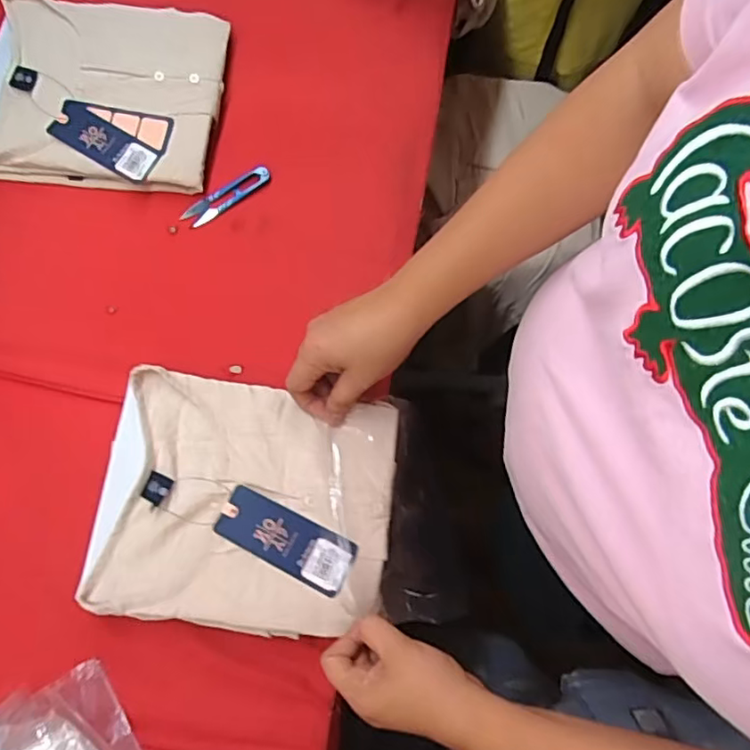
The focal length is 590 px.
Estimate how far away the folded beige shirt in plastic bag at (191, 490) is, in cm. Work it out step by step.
Edges: (99, 498), (388, 544)
True span ~ 26.0 cm
Span in pixels = sqrt((388 - 99)**2 + (544 - 498)**2) = 293 px
Depth = focal length * true span / span in pixels = 590 * 26.0 / 293 = 52.4 cm
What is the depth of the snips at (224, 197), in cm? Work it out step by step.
Edges: (181, 220), (266, 167)
True span ~ 10.7 cm
Span in pixels = sqrt((266 - 181)**2 + (220 - 167)**2) = 100 px
Depth = focal length * true span / span in pixels = 590 * 10.7 / 100 = 63.1 cm
